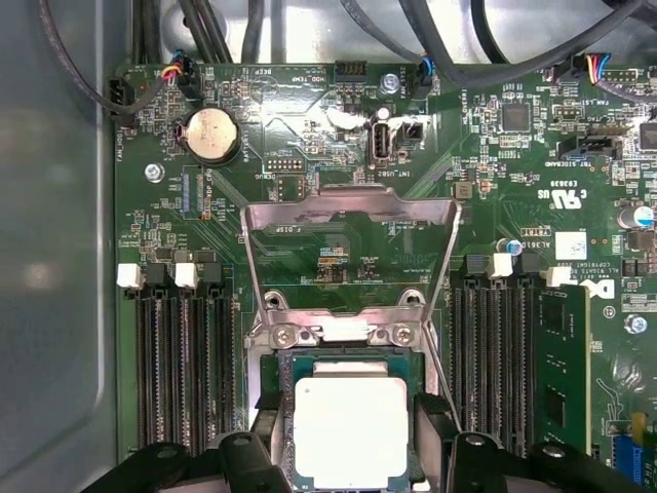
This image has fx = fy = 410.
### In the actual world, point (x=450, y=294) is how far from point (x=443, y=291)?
0.003 meters

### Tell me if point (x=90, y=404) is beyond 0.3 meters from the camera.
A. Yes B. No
B. No

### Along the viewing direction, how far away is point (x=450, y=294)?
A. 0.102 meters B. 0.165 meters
B. 0.165 meters

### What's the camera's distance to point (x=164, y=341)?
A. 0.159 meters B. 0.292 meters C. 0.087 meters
A. 0.159 meters

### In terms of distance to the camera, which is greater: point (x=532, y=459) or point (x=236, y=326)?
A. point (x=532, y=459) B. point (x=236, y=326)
B. point (x=236, y=326)

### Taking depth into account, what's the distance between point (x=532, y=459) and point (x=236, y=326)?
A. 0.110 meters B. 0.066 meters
A. 0.110 meters

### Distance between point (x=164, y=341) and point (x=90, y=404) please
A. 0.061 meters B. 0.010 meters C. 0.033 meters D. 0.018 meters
C. 0.033 meters

